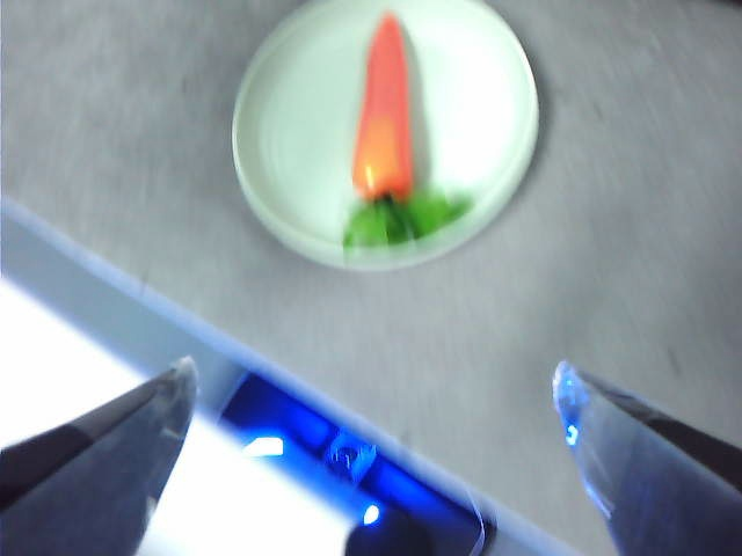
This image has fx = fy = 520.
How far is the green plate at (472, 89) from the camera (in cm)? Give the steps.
Physical span ≈ 20.1 cm
Edges: (232, 134), (536, 134)
Span in pixels = 536 - 232 = 304 px
Distance = focal length · physical span / span in pixels = 520 · 20.1 / 304 = 34.4 cm
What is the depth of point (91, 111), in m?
0.409
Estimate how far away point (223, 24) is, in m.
0.400
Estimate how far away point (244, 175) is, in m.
0.349
